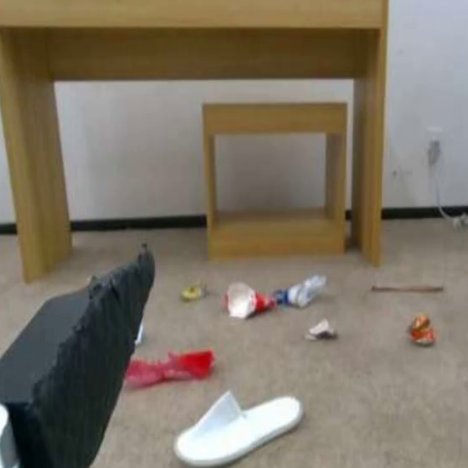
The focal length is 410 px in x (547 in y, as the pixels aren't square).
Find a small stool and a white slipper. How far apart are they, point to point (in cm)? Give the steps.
Small stool: pixel (288, 231), depth ~ 177.5 cm
White slipper: pixel (229, 431), depth ~ 78.6 cm
Offset across the image ~ 37.2 cm
Depth offset = 177.5 - 78.6 = 98.9 cm
Total distance = sqrt(offset across the image**2 + depth offset**2) = sqrt(37.2**2 + 98.9**2) = 105.7 cm
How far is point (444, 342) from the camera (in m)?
1.129
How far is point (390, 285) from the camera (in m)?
1.478
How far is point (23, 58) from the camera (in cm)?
148.2
